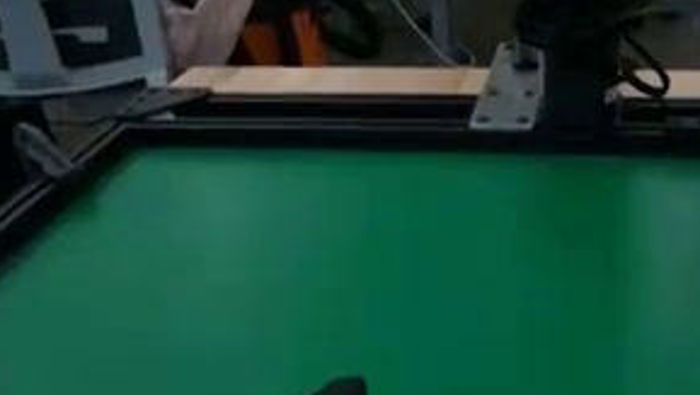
Operator: Determine whether pixel (638, 100) or pixel (64, 27) is closer to the camera.
Robot: pixel (638, 100)
Operator: how far away is pixel (458, 202) from pixel (638, 100)
Robot: approx. 18.1 centimetres
Operator: Which lies at the greater depth: pixel (558, 151) or pixel (233, 90)?
Robot: pixel (233, 90)
Operator: Pixel (422, 388) or pixel (458, 202), farther from camera?
Robot: pixel (458, 202)
Operator: Checking: how far is pixel (8, 318) from my camera right now?
Robot: approx. 49.2 centimetres
Operator: What is the direct line distance between pixel (233, 90) and pixel (558, 151)?
Robot: approx. 29.9 centimetres
Operator: How far is pixel (8, 318) from pixel (64, 27)?
Robot: approx. 149.2 centimetres
